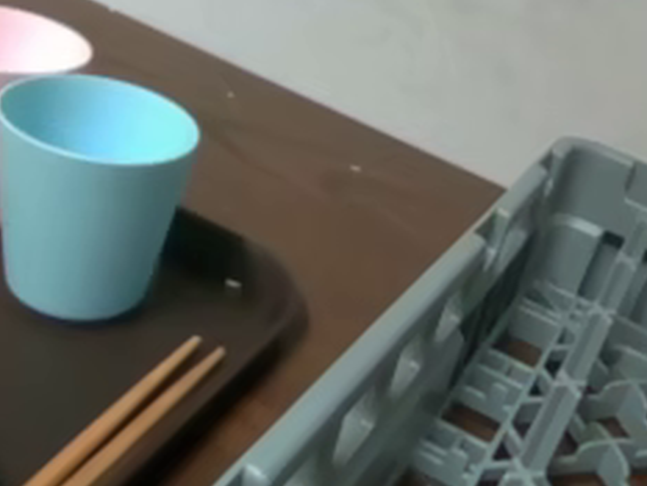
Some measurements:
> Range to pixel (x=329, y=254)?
49.5 cm
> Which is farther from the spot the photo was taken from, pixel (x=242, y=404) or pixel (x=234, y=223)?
Pixel (x=234, y=223)
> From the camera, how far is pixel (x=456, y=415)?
38.8 cm
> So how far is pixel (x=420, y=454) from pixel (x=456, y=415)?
4.0 cm
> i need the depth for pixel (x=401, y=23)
62.8 cm
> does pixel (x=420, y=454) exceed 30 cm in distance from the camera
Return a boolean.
True
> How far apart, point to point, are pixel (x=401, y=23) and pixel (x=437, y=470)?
36.8 cm
